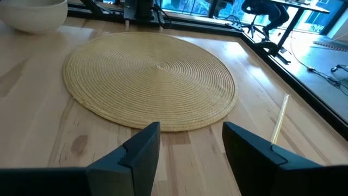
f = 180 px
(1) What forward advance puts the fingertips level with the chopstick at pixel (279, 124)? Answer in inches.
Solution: Along the tool axis, the chopstick at pixel (279, 124) sits beyond the tool tip by 8 inches.
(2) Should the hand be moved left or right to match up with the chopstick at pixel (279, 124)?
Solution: To line up with the chopstick at pixel (279, 124), the gripper must shift right.
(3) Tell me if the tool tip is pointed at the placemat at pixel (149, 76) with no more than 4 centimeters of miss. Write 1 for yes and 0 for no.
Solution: 0
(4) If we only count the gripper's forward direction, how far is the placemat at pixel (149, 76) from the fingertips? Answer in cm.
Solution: Projected onto the approach axis, the distance from the fingertips to the placemat at pixel (149, 76) comes to 25 centimeters.
